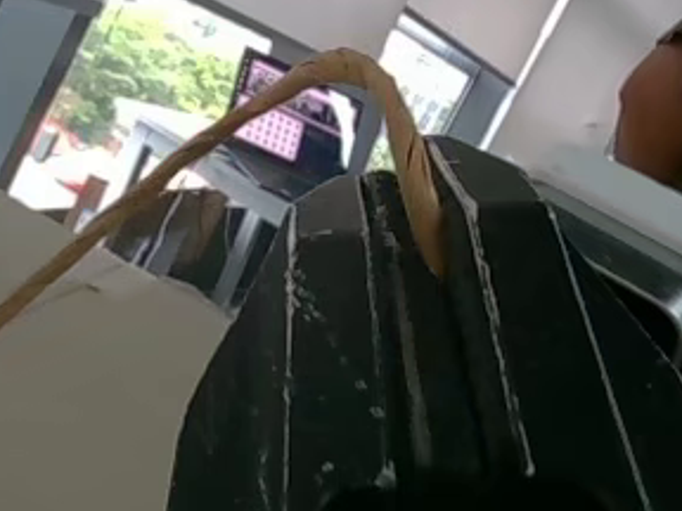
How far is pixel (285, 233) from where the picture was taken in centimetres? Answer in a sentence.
The distance between the camera and pixel (285, 233) comes out to 7.7 centimeters.

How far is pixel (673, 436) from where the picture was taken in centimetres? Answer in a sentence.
The distance between the camera and pixel (673, 436) comes out to 6.3 centimeters.

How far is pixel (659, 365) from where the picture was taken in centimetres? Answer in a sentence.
The distance between the camera and pixel (659, 365) comes out to 6.7 centimeters.

